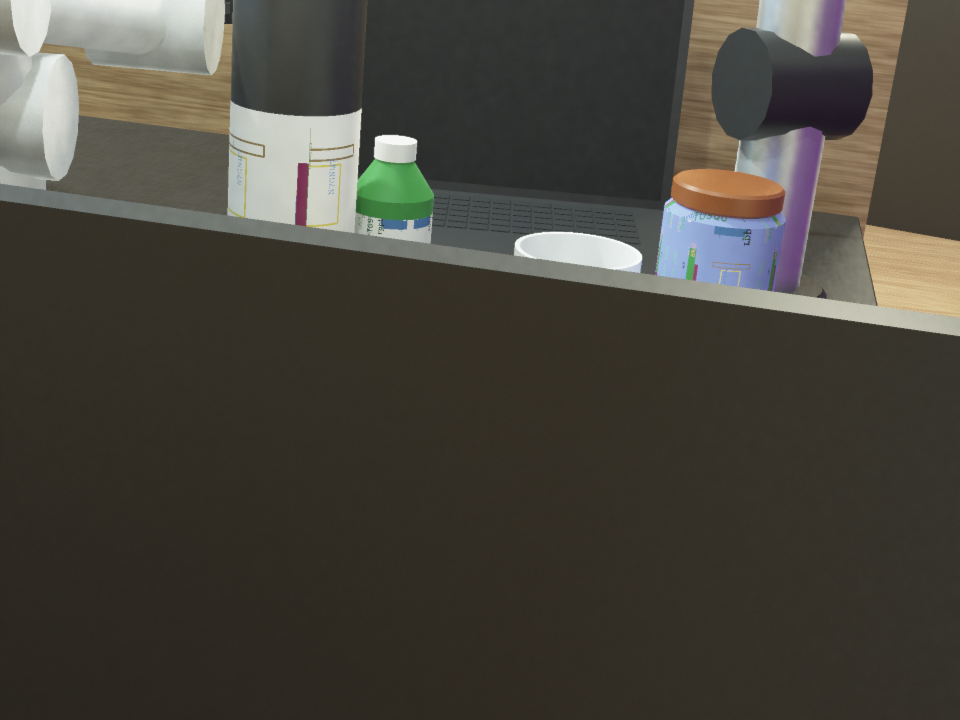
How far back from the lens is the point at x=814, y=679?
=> About 50 centimetres.
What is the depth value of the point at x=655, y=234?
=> About 128 centimetres.
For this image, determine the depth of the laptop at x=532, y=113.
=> About 134 centimetres.
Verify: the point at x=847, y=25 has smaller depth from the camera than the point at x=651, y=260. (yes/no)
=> No.
